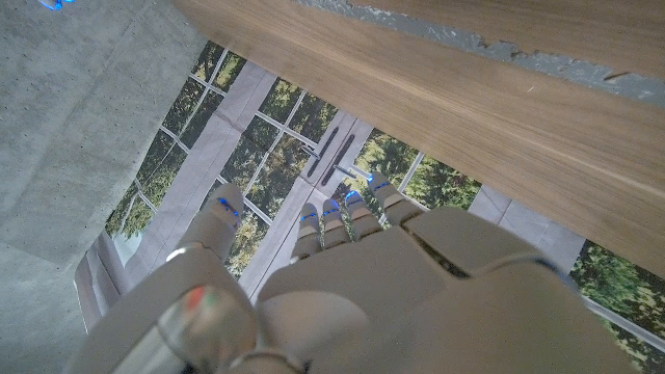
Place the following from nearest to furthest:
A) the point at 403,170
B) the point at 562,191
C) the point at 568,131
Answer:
the point at 568,131, the point at 562,191, the point at 403,170

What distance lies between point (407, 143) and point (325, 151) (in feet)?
0.59

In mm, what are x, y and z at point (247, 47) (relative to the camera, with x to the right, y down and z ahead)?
(-206, -345, 602)

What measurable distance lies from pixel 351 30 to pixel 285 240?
385mm

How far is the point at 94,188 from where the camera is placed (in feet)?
2.55

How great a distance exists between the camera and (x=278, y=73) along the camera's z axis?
2.013ft

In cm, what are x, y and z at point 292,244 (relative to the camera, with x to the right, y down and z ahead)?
(-7.6, 10.5, 50.9)

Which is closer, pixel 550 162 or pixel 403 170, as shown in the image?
pixel 550 162

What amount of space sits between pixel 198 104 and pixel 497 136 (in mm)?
821

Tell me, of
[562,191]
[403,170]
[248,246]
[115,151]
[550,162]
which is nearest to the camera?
[550,162]

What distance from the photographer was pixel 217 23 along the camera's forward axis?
592 mm

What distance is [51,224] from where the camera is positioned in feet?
2.43

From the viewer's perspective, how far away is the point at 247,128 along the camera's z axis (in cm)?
64.9

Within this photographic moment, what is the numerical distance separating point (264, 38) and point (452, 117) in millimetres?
400

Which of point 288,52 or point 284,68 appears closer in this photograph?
point 288,52

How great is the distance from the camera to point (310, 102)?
0.59m

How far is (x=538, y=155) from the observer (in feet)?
0.86

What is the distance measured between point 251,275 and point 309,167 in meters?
0.26

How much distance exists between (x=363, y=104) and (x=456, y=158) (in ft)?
0.62

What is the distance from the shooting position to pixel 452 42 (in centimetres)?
21.1

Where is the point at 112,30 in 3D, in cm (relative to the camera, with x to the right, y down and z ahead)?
(-58.8, -40.7, 63.8)

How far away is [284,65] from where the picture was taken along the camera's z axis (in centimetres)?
54.3

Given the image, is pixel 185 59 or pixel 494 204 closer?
pixel 494 204
